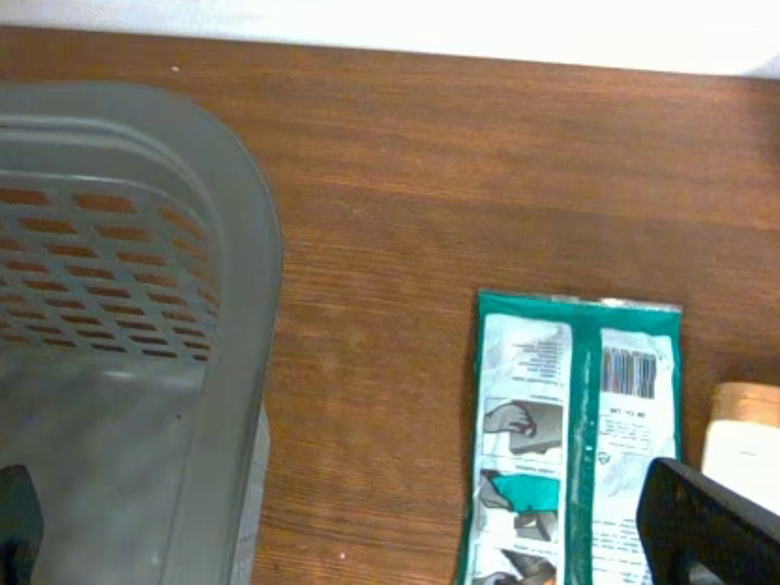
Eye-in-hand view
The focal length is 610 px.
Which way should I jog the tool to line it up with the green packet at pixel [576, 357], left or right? Right for the green packet at pixel [576, 357].
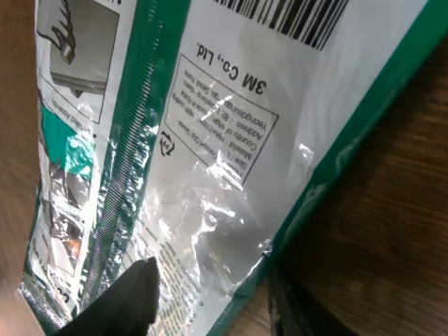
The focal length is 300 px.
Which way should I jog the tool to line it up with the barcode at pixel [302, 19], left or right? Right for the barcode at pixel [302, 19].
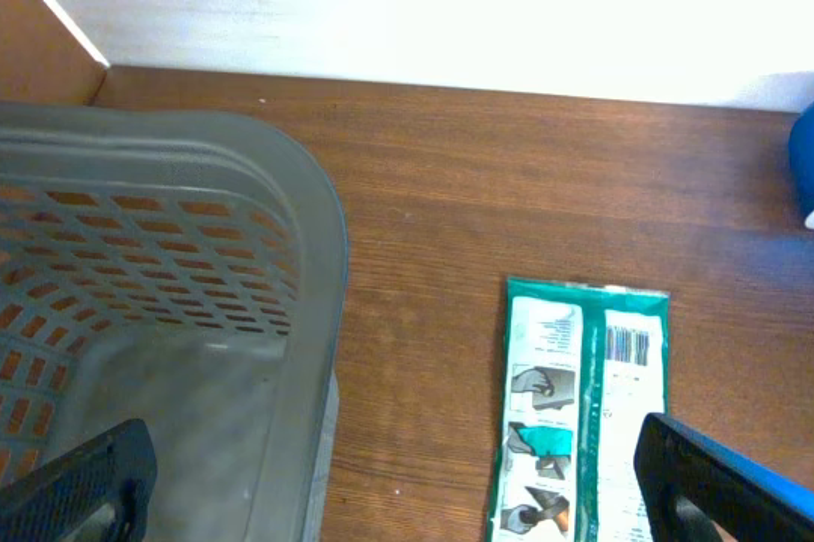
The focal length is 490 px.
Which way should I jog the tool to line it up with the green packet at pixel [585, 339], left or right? Right for the green packet at pixel [585, 339].
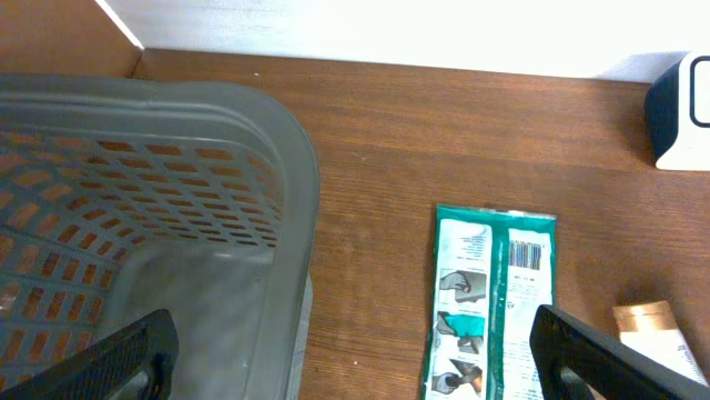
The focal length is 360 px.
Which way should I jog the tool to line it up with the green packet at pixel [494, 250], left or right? Right for the green packet at pixel [494, 250].
